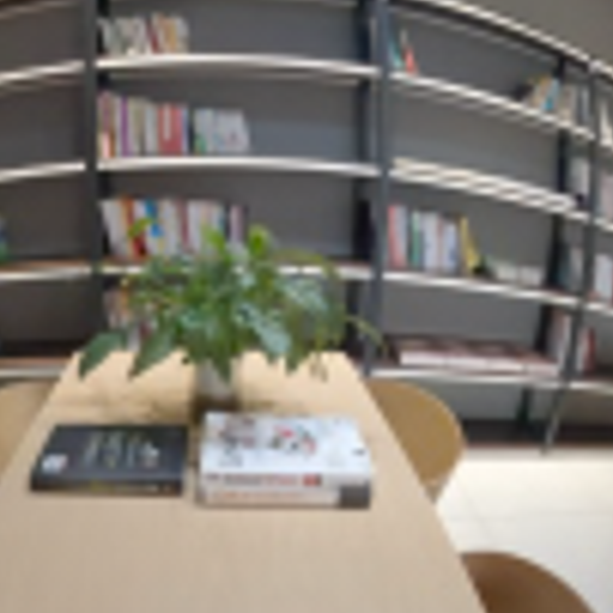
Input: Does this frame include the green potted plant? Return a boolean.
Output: true
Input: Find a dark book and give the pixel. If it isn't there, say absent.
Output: <106, 458>
